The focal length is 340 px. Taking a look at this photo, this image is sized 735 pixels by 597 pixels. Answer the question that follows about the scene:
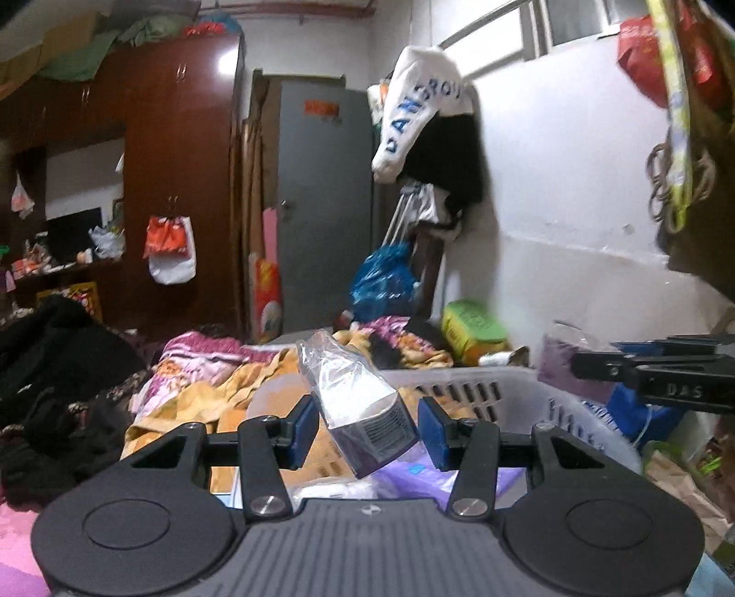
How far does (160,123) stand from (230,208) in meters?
0.834

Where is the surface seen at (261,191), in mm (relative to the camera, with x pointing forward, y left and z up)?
(2431, 834, 1050)

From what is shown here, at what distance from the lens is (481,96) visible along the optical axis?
116.9 cm

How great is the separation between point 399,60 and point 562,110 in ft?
2.065

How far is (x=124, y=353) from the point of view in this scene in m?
1.021

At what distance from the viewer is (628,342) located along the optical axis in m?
0.709

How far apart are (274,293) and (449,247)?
145.1 centimetres

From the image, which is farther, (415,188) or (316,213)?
(316,213)

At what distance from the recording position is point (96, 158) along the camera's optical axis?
188.9cm

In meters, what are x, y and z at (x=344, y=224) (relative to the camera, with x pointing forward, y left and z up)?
(2.654, 0.199, 0.815)

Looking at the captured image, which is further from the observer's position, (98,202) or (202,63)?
(98,202)

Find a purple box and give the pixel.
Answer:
[368,413]

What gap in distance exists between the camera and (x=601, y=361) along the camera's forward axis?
0.594 feet

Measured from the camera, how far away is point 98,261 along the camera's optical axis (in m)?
1.862

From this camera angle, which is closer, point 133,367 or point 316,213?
point 133,367

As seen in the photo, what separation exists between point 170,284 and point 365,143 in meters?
1.827

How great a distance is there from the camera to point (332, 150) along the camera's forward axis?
2.415 metres

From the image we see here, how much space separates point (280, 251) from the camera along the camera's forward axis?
2.528 meters
